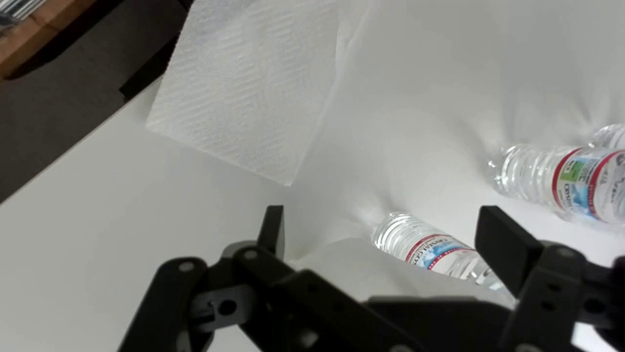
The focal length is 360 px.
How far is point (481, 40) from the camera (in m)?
0.396
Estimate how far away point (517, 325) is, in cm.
7.6
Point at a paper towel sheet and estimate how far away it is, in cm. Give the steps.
Pixel: (248, 92)
Edge pixels: (181, 31), (334, 94)
Size in the image = √((334 − 181)² + (94 − 31)²) = 165 px
Actual size ≈ 15.9 cm
Distance = focal length × actual size ÷ size in the image = 360 × 15.9 ÷ 165 = 34.7 cm
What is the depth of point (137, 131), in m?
0.346
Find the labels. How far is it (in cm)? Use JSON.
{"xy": [434, 250], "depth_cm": 31.8}
